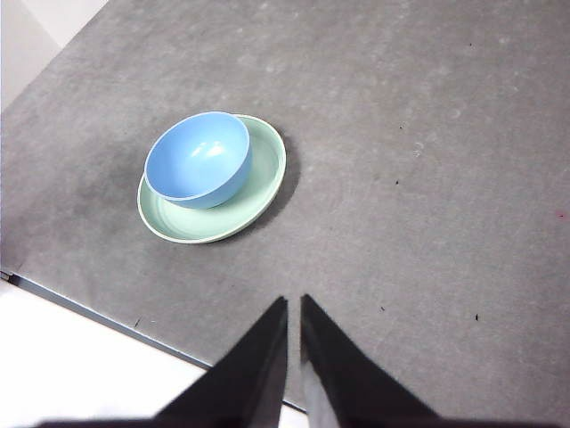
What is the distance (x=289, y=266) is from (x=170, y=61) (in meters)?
0.481

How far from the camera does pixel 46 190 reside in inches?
24.15

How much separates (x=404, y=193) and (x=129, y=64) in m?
0.578

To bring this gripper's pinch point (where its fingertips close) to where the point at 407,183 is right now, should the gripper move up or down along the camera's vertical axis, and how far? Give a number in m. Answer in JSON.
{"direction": "up", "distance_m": 0.063}

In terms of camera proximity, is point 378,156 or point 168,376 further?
point 378,156

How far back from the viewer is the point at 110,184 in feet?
1.916

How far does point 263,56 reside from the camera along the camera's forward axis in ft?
2.132

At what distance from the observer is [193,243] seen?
0.461 metres

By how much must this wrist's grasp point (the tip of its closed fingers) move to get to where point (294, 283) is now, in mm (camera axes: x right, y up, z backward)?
(1, -45, -300)

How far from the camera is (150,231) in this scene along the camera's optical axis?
518mm

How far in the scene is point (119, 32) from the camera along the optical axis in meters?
0.823

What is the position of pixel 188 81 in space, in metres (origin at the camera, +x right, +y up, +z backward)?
(-0.172, 0.217, -0.668)

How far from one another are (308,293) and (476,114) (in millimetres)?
291

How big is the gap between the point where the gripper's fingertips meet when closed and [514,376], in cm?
29.1

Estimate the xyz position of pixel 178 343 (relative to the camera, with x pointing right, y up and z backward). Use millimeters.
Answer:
(-119, -137, -422)

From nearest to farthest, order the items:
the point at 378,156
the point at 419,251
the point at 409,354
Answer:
the point at 409,354
the point at 419,251
the point at 378,156

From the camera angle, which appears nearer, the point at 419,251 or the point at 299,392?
the point at 299,392

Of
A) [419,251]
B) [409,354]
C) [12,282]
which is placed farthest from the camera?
[12,282]

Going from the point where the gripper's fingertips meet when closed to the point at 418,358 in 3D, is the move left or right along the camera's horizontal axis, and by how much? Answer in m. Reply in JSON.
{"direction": "right", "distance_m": 0.110}

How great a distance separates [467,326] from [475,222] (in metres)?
0.108

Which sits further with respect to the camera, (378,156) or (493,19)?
(493,19)

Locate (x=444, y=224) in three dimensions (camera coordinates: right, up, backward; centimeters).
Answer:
(15.7, -1.2, -41.4)

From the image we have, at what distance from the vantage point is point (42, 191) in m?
0.615

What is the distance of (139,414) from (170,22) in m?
0.697

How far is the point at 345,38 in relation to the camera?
2.031 ft

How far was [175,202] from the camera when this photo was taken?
1.503 ft

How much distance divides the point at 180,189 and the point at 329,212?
7.60 inches
